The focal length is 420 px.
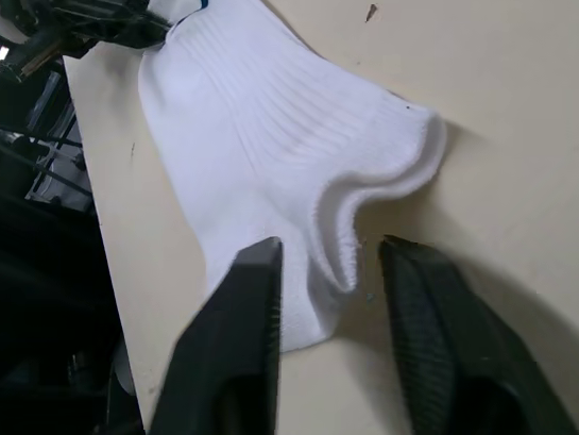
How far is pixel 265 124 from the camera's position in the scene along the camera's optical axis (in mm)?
148

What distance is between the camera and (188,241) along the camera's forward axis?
179 millimetres

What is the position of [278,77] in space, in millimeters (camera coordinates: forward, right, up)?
(152, -4, 52)

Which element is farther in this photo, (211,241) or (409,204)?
(211,241)

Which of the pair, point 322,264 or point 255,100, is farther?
point 255,100

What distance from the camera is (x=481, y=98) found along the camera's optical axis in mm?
99

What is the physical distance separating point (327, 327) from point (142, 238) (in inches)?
5.16

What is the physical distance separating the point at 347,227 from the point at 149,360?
12.0 centimetres

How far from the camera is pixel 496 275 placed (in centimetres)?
8.8

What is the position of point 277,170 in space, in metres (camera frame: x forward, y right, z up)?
(0.134, -0.004, 0.015)

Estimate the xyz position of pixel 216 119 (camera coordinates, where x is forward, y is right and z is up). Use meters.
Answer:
(0.179, -0.032, 0.042)

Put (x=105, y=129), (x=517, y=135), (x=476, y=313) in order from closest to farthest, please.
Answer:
1. (x=476, y=313)
2. (x=517, y=135)
3. (x=105, y=129)

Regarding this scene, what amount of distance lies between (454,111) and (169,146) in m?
0.140

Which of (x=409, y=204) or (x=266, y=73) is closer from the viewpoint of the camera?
(x=409, y=204)

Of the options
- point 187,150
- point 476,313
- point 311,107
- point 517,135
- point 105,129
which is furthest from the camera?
point 105,129

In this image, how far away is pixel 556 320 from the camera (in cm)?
7.9

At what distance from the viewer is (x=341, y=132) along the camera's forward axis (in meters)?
0.119

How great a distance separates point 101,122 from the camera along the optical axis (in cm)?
28.6

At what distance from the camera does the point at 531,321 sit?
0.082m

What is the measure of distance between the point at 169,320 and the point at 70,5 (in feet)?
0.593

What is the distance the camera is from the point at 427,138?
0.101m

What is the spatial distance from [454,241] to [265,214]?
6.0 centimetres
